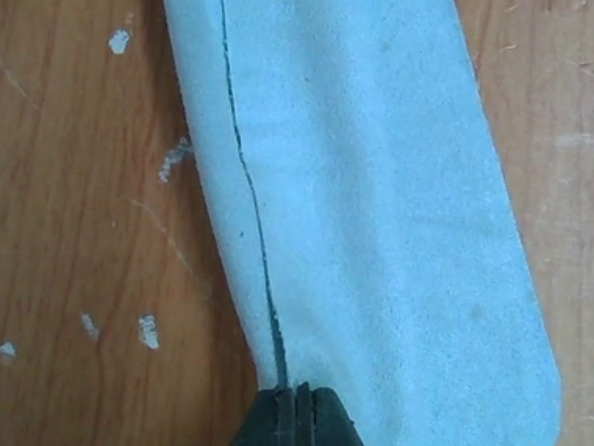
> Tell me how far into the scene the spot at pixel [119, 151] sits, measured from the camera. Answer in cm.
11.7 cm.
> From this vantage point, how far off is the spot at pixel [411, 409], in cm?
10.8 cm.
> how far apart the spot at pixel [393, 294] and the spot at pixel [411, 409]
Answer in cm.
2.0 cm.
> Does the spot at pixel [393, 294] sit beyond the 30 cm mark from the camera?
No.
